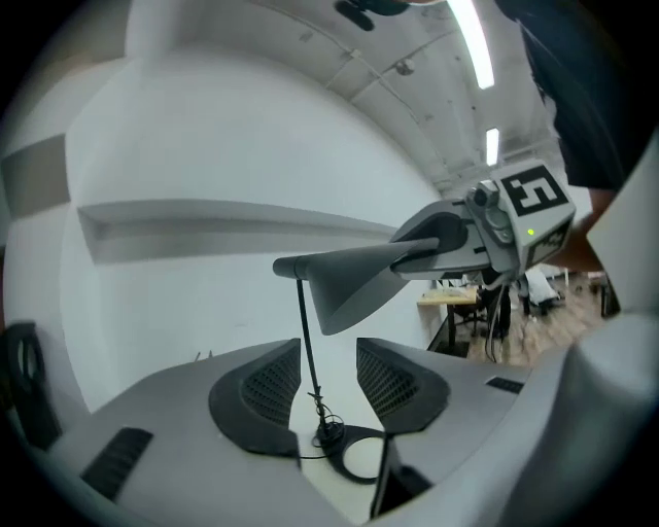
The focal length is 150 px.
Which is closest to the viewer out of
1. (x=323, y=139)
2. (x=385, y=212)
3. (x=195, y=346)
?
(x=195, y=346)

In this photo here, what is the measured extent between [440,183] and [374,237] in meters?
3.668

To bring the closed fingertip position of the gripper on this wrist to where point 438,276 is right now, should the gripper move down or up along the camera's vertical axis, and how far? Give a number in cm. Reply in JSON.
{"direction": "up", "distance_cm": 4.0}

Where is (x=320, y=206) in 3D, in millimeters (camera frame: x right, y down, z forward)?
(-50, -277, 730)

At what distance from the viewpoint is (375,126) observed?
1.608m

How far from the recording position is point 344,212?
0.834m

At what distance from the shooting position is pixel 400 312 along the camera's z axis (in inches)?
50.98

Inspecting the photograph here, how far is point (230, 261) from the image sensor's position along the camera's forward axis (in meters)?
0.572

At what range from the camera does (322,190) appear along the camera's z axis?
0.760m

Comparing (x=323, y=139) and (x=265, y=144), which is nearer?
(x=265, y=144)

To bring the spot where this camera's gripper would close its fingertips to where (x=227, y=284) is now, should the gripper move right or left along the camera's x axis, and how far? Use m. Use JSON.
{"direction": "left", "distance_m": 0.420}

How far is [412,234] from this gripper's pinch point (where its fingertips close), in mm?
138

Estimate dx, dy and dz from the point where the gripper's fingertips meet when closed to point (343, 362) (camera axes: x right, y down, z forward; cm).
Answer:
(6.4, 52.5, 69.9)

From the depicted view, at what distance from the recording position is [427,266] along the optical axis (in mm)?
139

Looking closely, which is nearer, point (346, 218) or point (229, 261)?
point (229, 261)

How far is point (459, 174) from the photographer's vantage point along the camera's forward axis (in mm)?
2852

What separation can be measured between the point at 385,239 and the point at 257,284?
45.59 inches

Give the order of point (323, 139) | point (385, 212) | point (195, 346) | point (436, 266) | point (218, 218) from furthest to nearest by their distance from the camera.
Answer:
1. point (385, 212)
2. point (323, 139)
3. point (218, 218)
4. point (195, 346)
5. point (436, 266)

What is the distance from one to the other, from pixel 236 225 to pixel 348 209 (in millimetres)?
593

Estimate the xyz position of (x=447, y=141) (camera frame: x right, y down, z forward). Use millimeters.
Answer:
(2206, -2313, 2077)

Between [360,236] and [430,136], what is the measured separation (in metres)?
2.695

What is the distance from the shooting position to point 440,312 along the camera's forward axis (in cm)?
208.7

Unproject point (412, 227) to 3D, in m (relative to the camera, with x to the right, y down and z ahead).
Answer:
(0.097, -0.042, 0.170)

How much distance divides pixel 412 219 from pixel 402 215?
1.388m

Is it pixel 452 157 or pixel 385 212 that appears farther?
pixel 452 157

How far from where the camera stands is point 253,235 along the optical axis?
657mm

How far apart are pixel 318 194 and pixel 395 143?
2264 millimetres
